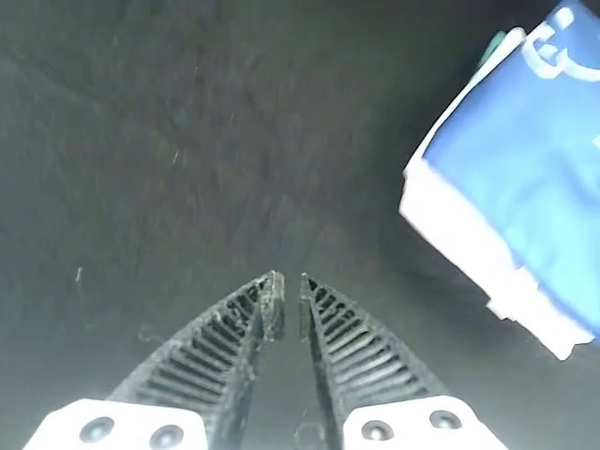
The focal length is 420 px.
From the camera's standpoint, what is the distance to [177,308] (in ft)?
0.989

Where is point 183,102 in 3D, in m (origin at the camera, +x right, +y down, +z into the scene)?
(-0.080, -0.082, 0.305)

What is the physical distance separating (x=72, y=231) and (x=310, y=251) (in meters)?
0.166

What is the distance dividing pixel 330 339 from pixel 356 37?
0.908ft

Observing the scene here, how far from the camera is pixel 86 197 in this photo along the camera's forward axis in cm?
29.6

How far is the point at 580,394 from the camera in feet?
1.089

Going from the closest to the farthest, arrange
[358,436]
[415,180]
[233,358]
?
[358,436] → [233,358] → [415,180]

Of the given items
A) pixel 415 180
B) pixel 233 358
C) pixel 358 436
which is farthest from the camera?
pixel 415 180

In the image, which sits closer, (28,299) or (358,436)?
(358,436)

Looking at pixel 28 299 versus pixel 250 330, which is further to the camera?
pixel 28 299

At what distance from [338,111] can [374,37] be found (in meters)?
0.063

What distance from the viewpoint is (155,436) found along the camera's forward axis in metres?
0.073

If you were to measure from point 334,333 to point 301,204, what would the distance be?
0.214 meters

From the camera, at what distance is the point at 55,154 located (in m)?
0.294

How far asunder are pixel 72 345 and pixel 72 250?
64mm

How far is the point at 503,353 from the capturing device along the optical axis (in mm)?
328

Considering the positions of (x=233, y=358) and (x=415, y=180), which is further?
(x=415, y=180)

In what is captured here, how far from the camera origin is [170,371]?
91 millimetres

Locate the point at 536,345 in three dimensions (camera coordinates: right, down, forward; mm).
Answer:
(185, 98, 329)

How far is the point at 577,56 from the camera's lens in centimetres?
26.9

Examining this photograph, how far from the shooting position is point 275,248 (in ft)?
1.019

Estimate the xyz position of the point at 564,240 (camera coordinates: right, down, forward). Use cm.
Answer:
(16.8, 1.4, 26.8)
